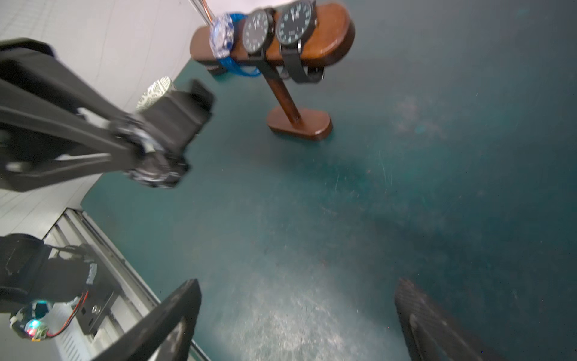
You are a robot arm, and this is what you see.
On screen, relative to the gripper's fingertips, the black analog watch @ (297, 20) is higher.
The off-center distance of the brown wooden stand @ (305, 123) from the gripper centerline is 1.4 centimeters right.
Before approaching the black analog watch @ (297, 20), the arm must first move 0.0 centimeters right and 12.1 centimeters up.
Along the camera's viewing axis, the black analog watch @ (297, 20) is 17.5 centimeters out.
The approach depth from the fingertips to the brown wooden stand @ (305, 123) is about 26.1 centimeters.
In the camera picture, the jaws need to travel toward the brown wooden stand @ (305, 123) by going up.
